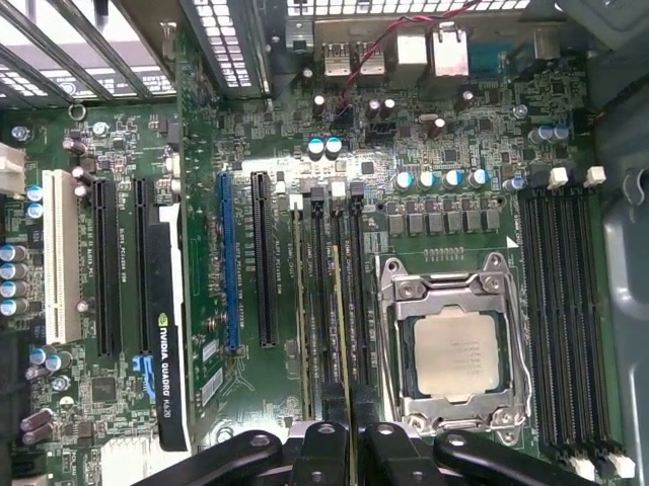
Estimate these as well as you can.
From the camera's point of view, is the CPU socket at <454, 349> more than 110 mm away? Yes
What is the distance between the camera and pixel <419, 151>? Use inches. 8.6 in
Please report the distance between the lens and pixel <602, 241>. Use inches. 8.7 in
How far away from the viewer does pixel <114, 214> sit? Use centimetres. 20.9 cm
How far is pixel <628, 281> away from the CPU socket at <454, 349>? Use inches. 4.0 in
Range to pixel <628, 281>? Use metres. 0.213 m
